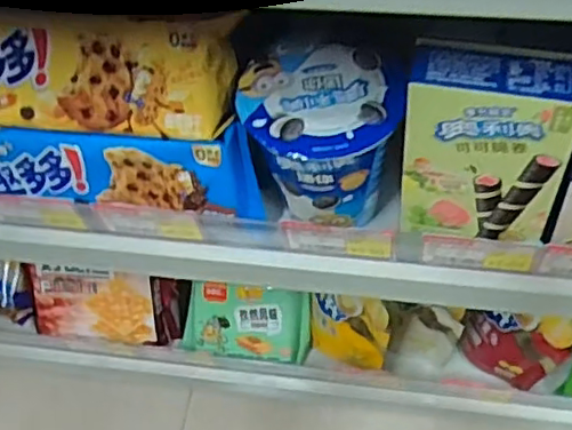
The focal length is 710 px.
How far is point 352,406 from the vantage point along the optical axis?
0.80 m

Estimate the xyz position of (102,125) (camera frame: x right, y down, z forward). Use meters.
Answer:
(-0.113, -0.055, 0.441)

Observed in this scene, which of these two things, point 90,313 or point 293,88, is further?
point 90,313

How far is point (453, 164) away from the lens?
1.270ft

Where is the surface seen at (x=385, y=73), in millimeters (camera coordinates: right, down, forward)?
(58, -82, 410)

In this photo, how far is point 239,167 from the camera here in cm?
45.2

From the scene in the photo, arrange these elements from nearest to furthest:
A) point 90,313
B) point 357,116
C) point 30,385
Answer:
point 357,116, point 90,313, point 30,385

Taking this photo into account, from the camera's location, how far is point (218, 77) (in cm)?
43.0

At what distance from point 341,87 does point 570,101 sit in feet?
0.43

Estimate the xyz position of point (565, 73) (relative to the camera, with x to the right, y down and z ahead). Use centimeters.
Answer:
(13.6, -6.9, 34.0)

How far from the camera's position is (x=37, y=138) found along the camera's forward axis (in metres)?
0.46

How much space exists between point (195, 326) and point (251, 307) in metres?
0.07

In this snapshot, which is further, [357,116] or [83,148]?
[83,148]

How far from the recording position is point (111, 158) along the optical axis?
1.499 feet

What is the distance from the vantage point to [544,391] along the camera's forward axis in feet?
2.20

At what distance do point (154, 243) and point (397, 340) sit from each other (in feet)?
1.01

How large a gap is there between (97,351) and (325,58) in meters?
0.45

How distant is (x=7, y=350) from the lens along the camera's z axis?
765mm

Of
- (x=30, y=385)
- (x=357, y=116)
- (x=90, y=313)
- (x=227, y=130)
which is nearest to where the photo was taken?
(x=357, y=116)

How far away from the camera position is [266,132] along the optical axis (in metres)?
0.40

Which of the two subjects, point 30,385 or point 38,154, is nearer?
point 38,154

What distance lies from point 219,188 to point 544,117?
0.21m

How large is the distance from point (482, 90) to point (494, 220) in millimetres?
101
